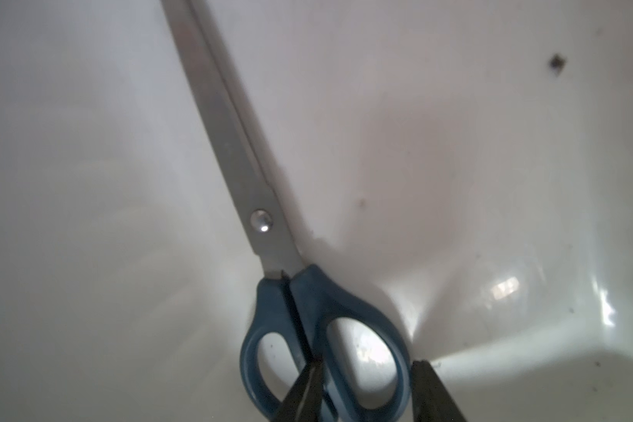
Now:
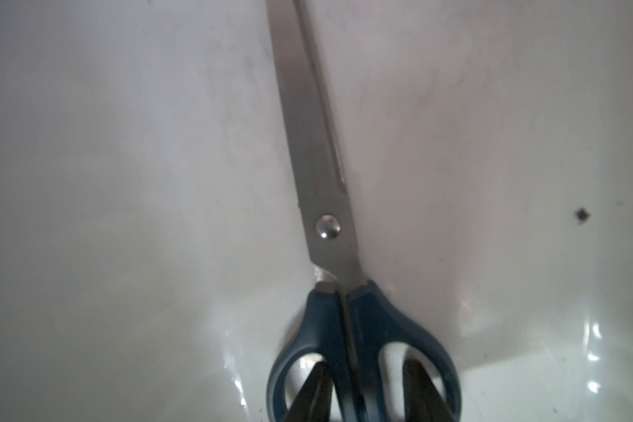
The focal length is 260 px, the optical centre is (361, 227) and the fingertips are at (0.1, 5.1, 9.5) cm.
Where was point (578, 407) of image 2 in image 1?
[597, 305]
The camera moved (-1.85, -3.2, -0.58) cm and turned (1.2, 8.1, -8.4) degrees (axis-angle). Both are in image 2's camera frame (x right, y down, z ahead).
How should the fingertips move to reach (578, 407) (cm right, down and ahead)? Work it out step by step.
In image 1: (597, 305)
Lens distortion: small, but non-square pixels can throw off triangulation
Depth by eye ≈ 9.9 cm
Right of the camera ≈ 8.3 cm
Down from the camera ≈ 6.5 cm
Offset = (right, down, depth) − fingertips = (8.3, 6.5, 9.9) − (0.1, 5.1, 9.5) = (8.2, 1.4, 0.4) cm
Between the fingers? no
